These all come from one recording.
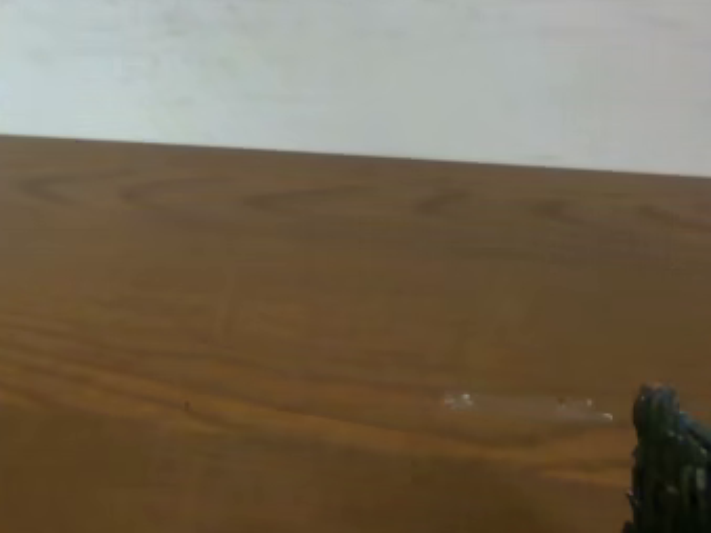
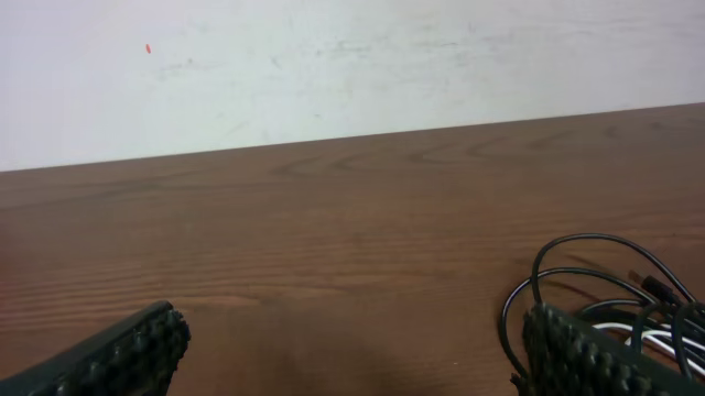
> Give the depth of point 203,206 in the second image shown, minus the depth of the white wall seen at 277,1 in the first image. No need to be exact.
-104 millimeters.
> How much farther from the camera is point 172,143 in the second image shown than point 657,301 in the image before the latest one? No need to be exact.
130 millimeters.
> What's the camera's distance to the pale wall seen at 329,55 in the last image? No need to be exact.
Approximately 543 millimeters.
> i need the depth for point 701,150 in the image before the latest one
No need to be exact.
Approximately 599 millimeters.
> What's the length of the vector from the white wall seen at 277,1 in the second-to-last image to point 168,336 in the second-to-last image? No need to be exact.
Approximately 314 millimeters.
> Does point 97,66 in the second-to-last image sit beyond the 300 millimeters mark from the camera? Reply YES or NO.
YES.
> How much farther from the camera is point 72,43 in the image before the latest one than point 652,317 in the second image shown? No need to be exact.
310 millimeters.
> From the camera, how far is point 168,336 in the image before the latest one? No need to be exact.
Approximately 391 millimeters.
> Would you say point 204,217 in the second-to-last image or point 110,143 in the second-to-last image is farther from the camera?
Point 110,143 in the second-to-last image.
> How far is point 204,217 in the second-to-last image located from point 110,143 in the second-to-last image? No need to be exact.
Approximately 184 millimeters.
